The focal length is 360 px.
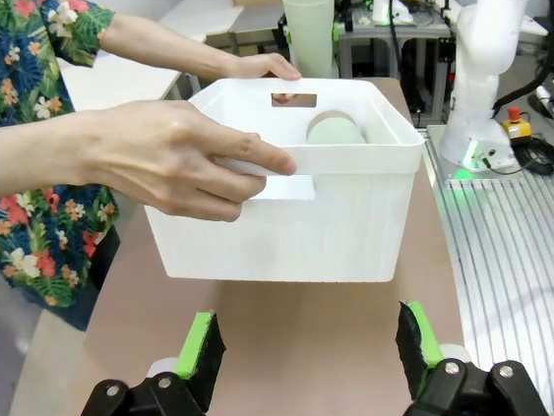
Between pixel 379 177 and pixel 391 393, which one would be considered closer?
pixel 379 177

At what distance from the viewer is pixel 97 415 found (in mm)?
77

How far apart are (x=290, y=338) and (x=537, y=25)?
228.9cm

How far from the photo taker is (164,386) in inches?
3.59

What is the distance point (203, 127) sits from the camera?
221mm

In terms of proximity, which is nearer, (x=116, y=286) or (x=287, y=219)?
(x=287, y=219)

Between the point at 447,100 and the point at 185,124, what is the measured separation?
7.146 feet

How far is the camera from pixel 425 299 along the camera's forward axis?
1.618ft

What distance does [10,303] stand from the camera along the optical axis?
1.69m

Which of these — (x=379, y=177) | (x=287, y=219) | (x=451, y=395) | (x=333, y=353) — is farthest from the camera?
(x=333, y=353)

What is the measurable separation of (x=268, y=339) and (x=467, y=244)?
496 millimetres

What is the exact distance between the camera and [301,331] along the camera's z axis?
1.611ft

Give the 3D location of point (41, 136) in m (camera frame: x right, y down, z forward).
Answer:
(-0.175, -0.054, 0.222)

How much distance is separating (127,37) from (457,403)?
0.66 meters

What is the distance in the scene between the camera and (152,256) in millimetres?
625

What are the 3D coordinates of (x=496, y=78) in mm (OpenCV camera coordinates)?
(512, -305, 686)

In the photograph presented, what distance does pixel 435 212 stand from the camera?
60.0cm

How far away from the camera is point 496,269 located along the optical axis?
2.134 feet

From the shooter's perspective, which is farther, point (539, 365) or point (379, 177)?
point (539, 365)

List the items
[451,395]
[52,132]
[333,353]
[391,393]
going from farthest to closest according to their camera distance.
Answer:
[333,353] > [391,393] > [52,132] > [451,395]

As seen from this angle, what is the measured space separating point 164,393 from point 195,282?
1.646ft

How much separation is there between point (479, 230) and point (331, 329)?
0.47 m

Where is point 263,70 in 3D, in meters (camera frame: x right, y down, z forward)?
(-0.021, -0.217, 0.535)
